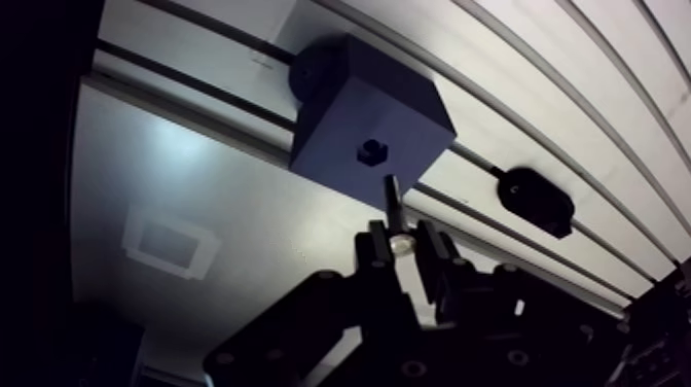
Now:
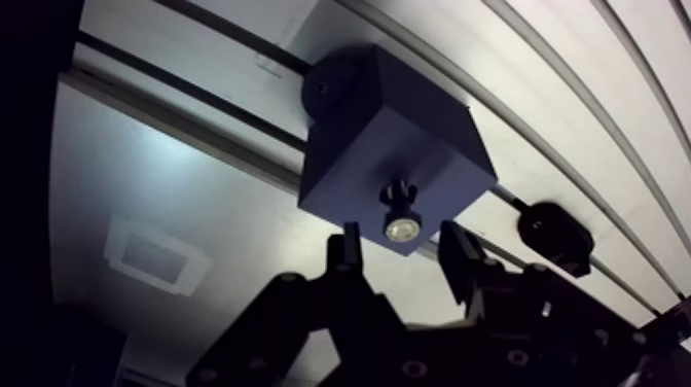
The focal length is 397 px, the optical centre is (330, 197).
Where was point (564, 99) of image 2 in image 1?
[521, 69]
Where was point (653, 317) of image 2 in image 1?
[650, 286]
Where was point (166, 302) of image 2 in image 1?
[180, 288]
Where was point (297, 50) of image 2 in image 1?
[283, 44]
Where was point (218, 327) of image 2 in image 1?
[228, 310]
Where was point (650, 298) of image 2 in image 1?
[643, 265]
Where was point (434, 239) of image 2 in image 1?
[421, 209]
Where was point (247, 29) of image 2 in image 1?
[241, 29]
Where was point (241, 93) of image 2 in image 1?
[239, 84]
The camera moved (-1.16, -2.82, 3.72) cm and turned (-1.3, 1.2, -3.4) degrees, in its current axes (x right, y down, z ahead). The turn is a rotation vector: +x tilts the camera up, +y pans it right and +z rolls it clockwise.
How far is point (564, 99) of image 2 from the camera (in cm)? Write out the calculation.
In image 1: (521, 69)
Lens distortion: too large to triangulate
Depth ~ 22.4 cm
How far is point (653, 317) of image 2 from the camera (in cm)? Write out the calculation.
In image 1: (650, 286)
Lens distortion: too large to triangulate
Depth ~ 45.0 cm
